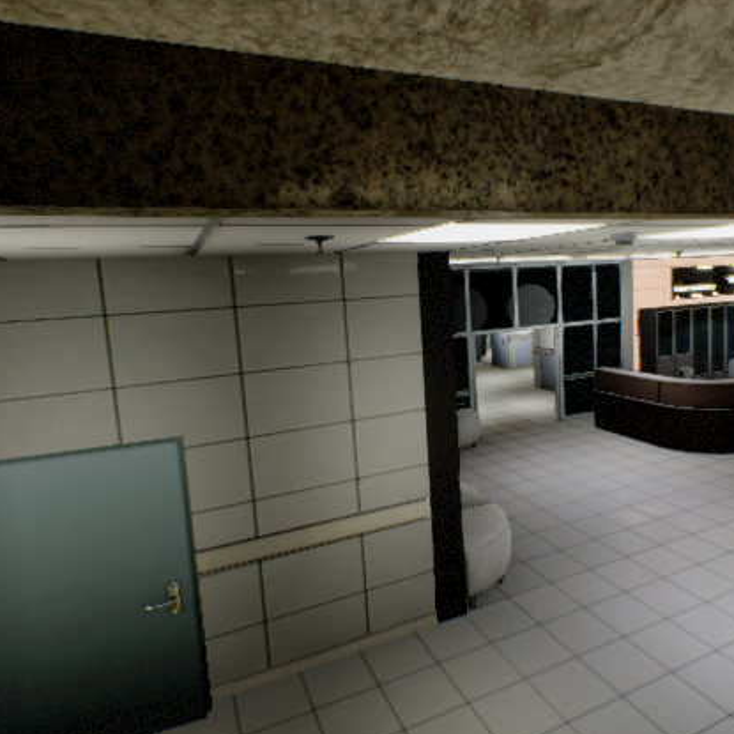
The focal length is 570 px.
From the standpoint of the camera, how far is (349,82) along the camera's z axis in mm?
1209

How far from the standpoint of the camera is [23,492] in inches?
153

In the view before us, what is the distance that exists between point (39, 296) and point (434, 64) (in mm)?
3479

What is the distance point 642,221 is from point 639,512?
5298 mm

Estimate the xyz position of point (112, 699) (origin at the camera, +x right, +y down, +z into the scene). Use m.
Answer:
(-1.66, 2.22, 4.17)

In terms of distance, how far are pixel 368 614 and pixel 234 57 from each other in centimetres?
464

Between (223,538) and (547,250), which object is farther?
(547,250)

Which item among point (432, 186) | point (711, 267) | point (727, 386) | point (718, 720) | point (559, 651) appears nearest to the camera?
point (432, 186)

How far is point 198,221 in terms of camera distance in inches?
83.0

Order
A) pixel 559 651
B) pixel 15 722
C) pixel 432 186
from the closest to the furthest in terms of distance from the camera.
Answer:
1. pixel 432 186
2. pixel 15 722
3. pixel 559 651

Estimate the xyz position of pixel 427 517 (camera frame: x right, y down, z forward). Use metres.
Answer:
(0.55, 1.30, 4.93)

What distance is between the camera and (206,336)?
4234mm

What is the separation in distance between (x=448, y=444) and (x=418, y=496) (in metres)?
0.51

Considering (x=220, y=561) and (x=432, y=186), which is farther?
(x=220, y=561)

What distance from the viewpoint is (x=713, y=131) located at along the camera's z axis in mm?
1558

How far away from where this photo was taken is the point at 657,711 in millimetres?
3763

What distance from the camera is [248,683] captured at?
4.62m

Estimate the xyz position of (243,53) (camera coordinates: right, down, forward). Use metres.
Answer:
(-0.24, -0.62, 1.14)

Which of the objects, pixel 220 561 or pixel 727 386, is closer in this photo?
pixel 220 561

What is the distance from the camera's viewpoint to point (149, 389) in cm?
417

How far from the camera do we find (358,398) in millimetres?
4651

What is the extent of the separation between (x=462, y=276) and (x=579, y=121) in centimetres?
912

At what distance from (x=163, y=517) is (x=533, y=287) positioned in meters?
8.66
